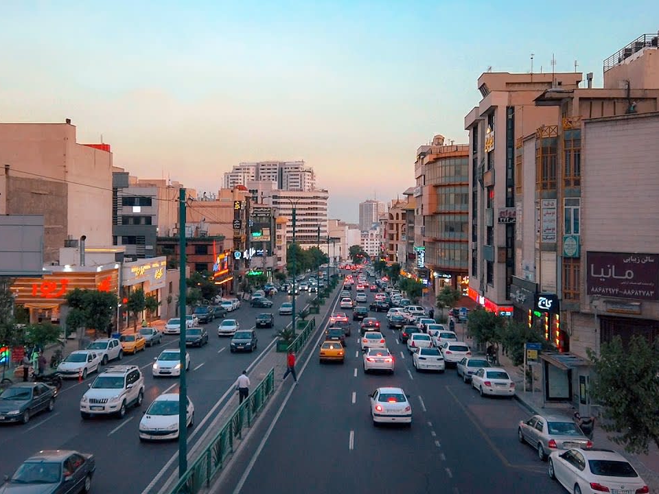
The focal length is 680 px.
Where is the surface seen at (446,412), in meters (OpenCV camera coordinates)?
(4.59, 6.46, 26.67)

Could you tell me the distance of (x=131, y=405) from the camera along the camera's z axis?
25.7 metres

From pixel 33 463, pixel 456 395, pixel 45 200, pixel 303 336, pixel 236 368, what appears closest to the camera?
pixel 33 463

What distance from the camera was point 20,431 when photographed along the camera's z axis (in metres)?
22.6

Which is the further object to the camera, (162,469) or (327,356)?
(327,356)

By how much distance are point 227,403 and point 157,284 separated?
42.9 metres

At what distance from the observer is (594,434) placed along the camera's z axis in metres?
23.7

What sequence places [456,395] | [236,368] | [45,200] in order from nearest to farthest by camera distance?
[456,395], [236,368], [45,200]

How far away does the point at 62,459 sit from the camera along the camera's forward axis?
15.0 metres

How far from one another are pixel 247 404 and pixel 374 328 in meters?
34.4

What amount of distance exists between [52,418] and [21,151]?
48.8 meters

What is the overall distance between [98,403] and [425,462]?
1178 cm

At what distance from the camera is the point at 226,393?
29.6 meters

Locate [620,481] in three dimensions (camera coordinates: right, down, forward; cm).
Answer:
(650, 524, 1508)

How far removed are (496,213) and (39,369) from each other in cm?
3578

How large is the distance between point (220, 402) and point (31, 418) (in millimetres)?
6932

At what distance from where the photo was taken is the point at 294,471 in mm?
17718

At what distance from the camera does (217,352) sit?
4421 cm

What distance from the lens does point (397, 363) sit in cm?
4128

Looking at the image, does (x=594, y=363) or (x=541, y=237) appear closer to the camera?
(x=594, y=363)

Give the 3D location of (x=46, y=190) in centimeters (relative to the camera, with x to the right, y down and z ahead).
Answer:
(-2368, -474, 5795)

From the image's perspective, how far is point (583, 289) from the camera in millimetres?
35153

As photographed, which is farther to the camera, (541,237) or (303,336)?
(303,336)
